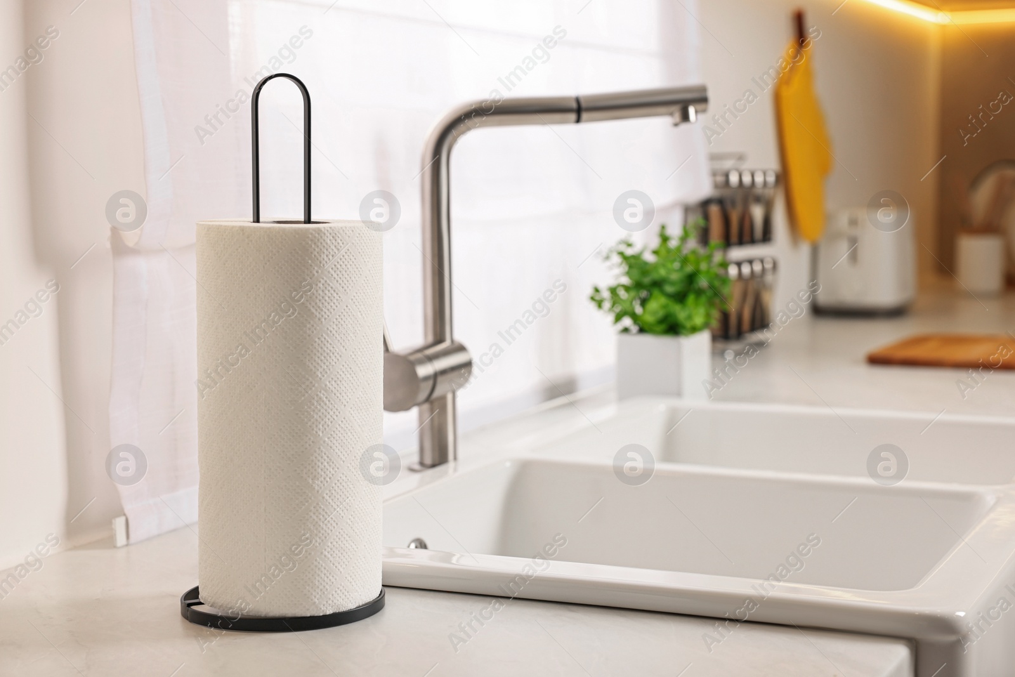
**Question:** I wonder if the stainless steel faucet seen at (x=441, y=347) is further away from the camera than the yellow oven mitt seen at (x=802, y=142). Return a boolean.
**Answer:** False

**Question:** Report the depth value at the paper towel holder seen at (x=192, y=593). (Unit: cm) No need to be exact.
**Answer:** Roughly 103 centimetres from the viewpoint.

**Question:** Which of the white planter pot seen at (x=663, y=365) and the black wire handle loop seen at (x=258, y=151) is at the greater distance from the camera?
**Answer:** Probably the white planter pot.

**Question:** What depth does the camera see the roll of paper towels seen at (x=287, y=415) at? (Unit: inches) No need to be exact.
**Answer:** I'd say 37 inches.

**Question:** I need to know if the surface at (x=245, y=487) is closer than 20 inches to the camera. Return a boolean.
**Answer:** False

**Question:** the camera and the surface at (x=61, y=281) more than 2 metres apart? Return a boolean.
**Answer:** False

